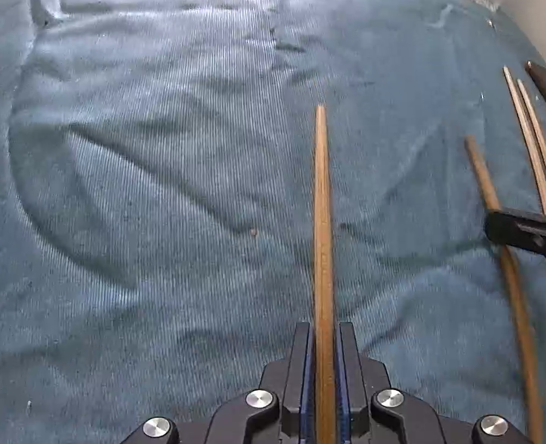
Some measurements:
estimated depth of the blue cloth at column 165, row 127 = 15.3 centimeters
estimated depth of the point at column 472, row 89 = 22.5 centimeters
estimated depth of the point at column 270, row 400 = 7.2 centimeters
estimated depth of the point at column 420, row 164 = 17.6 centimeters
estimated depth of the point at column 319, row 59 = 19.4 centimeters
estimated depth of the point at column 298, row 315 = 13.0 centimeters
camera range to the point at column 388, row 245 = 15.0 centimeters
distance between the point at column 472, row 89 and the blue cloth at column 165, row 127 = 23.4 centimeters
